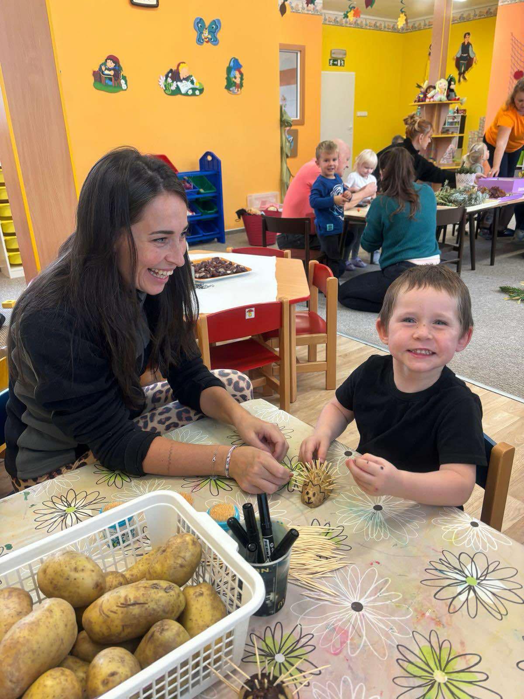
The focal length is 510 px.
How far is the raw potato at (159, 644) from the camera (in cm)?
54.3
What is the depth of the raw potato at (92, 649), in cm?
56.5
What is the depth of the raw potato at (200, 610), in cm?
59.9
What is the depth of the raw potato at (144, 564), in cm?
66.7
